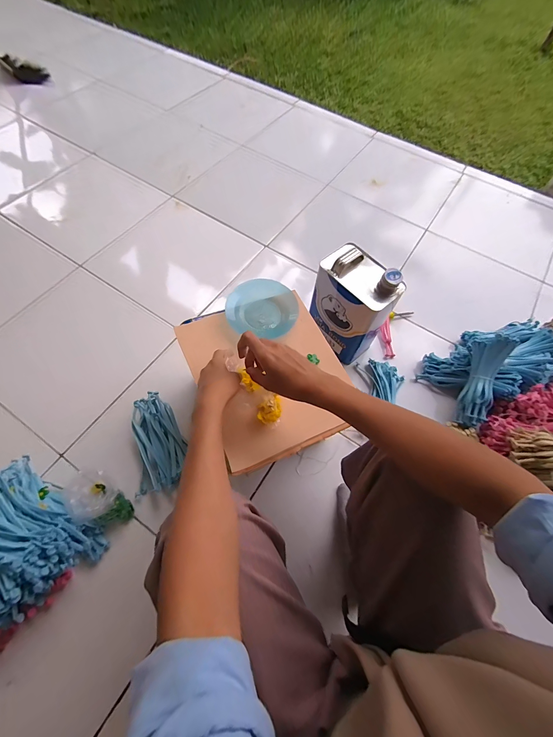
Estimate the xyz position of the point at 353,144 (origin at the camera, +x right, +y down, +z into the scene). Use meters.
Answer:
(0.330, -0.958, 1.312)

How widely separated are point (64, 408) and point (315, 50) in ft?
8.15

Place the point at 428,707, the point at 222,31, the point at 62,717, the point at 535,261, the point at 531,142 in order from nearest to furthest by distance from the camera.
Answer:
the point at 428,707 < the point at 62,717 < the point at 535,261 < the point at 531,142 < the point at 222,31

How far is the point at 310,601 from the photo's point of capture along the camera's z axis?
57.5 centimetres

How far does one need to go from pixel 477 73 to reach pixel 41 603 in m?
3.10

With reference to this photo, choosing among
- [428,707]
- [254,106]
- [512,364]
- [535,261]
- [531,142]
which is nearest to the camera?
[428,707]

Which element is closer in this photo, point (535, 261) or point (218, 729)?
point (218, 729)

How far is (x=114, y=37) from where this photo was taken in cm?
152.8

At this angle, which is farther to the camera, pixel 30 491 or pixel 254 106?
pixel 254 106

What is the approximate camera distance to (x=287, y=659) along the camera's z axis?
1.051 feet

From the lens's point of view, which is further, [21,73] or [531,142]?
[531,142]

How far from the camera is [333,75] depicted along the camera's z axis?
1.82 metres

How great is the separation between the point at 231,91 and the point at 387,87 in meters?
1.12

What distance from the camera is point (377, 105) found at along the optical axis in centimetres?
174.9

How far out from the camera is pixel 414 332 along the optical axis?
89.1 cm

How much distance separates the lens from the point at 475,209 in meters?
1.23

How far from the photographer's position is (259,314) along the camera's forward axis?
22.15 inches

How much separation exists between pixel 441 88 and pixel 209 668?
270.9 centimetres

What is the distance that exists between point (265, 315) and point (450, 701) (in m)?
0.50

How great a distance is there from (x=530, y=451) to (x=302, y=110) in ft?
4.96

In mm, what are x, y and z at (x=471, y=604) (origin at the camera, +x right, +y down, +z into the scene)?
(210, 255, 330)

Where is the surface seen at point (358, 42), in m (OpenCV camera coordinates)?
(0.529, -2.102, 1.975)

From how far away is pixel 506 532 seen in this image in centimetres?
24.2
